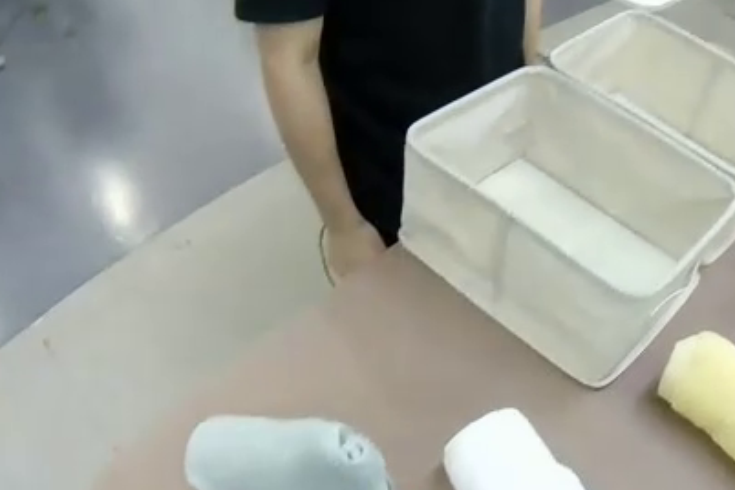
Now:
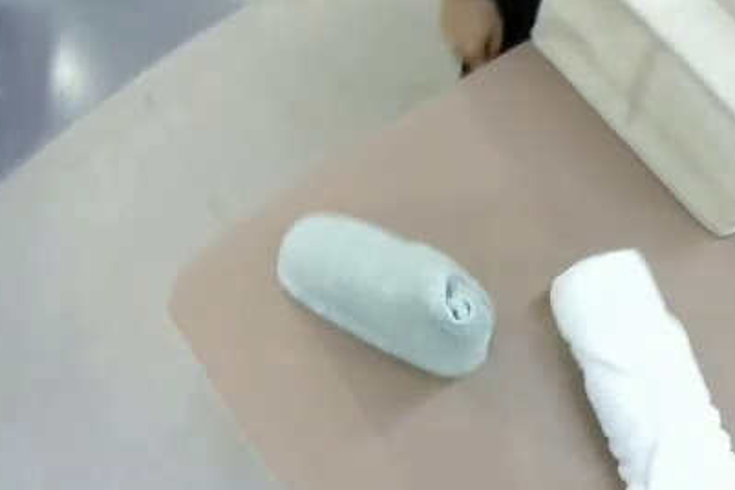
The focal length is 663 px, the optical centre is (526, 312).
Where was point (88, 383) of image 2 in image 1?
out of view
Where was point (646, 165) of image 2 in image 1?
[516, 338]
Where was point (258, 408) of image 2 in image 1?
out of view
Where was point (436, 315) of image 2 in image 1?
[332, 462]
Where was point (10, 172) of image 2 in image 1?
out of view
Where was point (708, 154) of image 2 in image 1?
[568, 311]
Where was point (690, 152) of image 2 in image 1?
[552, 314]
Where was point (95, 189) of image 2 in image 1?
[2, 434]
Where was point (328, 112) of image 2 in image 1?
[219, 353]
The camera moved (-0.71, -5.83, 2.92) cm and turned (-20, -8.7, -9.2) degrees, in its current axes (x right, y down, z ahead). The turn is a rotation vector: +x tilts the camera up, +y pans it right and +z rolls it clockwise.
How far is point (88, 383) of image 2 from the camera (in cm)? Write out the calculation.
In image 1: out of view, so can't triangulate
Estimated depth ≈ 130.2 cm
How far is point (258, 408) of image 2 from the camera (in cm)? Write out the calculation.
In image 1: out of view, so can't triangulate
Estimated depth ≈ 49.8 cm
